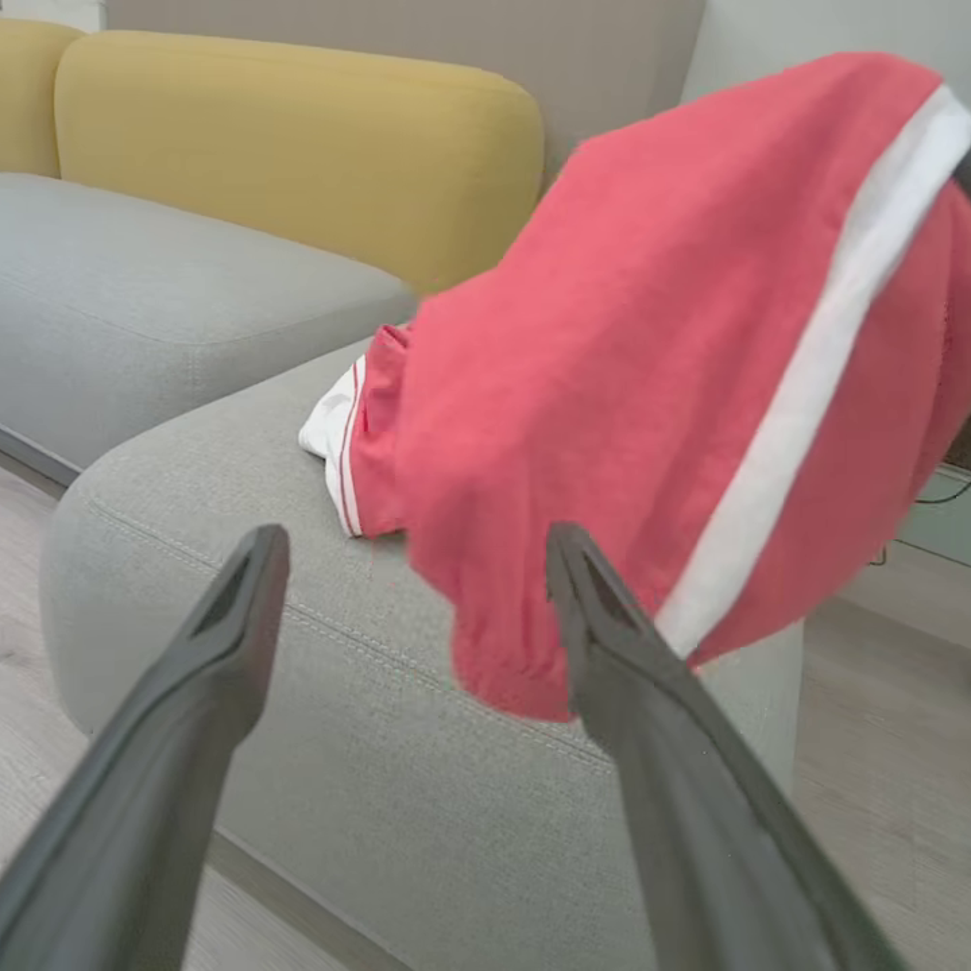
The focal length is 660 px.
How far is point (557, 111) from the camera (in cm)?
125.7
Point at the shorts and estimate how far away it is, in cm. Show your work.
Position in the image: (654, 366)
Edges: (443, 593), (959, 156)
Size in the image = sqrt((959 - 443)^2 + (593 - 156)^2) = 676 px
Physical size ≈ 16.4 cm
Distance = focal length * physical size / size in the image = 660 * 16.4 / 676 = 16.0 cm
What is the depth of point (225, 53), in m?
1.339
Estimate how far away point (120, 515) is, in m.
0.481
